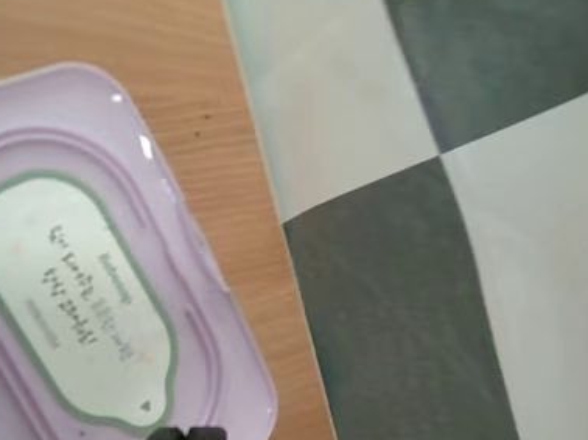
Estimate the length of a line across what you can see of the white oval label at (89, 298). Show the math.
Real span ≈ 4.7 cm
Edges: (23, 338), (135, 272)
Apparent span = sqrt((135 - 23)^2 + (338 - 272)^2) = 130 px
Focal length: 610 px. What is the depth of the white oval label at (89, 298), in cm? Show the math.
Depth = focal length * real span / apparent span = 610 * 4.7 / 130 = 22.1 cm
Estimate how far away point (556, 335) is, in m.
0.211
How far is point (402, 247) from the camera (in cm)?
25.7
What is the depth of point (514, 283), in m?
0.222
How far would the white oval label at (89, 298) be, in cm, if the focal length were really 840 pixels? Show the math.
Depth = focal length * real span / apparent span = 840 * 4.7 / 130 = 30.4 cm
